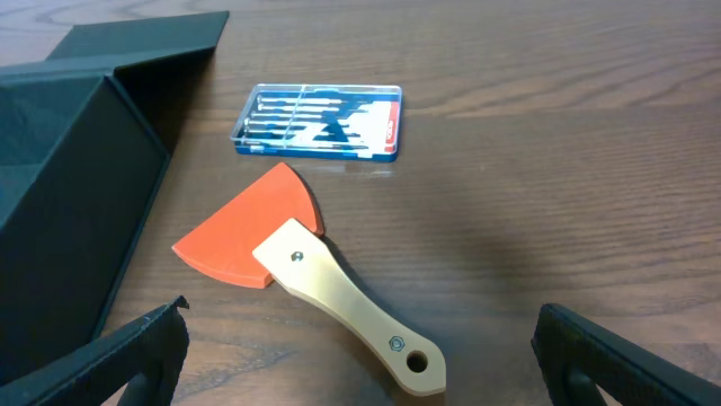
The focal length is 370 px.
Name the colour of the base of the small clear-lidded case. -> Blue
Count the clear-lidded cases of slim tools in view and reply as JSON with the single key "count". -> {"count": 1}
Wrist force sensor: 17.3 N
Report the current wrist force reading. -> The wrist force sensor reads 17.3 N.
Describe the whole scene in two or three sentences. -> A tool with a flat, fan-shaped head and a pale handle lies on a dark wood-grain surface, with a clear-lidded case of slim tools behind it. Part of a dark, open box is at the left. Two dark gripper fingers reach in from the bottom corners.
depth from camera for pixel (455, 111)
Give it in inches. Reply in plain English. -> The range from the camera to pixel (455, 111) is 12.0 in.
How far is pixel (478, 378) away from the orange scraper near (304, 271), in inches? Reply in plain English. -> The straight-line distance between pixel (478, 378) and the orange scraper near (304, 271) is 4.3 in.
